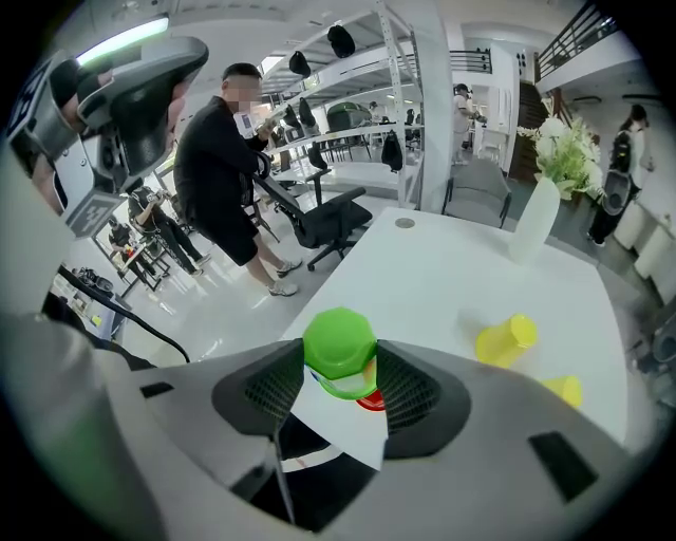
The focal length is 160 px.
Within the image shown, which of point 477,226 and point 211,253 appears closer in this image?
point 477,226

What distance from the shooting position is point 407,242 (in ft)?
1.280

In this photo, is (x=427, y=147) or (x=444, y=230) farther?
(x=427, y=147)

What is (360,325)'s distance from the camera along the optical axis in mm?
111

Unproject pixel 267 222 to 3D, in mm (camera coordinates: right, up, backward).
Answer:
(-1236, 730, -2490)

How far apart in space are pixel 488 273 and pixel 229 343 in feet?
5.427

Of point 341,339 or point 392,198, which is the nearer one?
point 341,339

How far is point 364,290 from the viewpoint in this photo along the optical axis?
31.3cm

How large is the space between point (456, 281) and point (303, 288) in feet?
4.129

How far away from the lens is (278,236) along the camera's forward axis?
6.939 feet

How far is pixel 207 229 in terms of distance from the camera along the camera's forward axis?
27.53 inches

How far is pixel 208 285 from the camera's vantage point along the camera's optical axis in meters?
1.676

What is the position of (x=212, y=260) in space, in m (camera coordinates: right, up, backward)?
(-1.981, 0.084, -2.071)

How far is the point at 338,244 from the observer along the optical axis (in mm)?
1389

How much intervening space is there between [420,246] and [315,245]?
89.1cm

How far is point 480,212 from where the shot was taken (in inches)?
38.67

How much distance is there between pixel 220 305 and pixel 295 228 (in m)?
1.190

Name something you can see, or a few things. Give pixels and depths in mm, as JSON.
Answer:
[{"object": "red cup", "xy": [371, 400], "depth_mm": 132}, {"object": "green cup", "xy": [340, 341], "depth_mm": 106}]
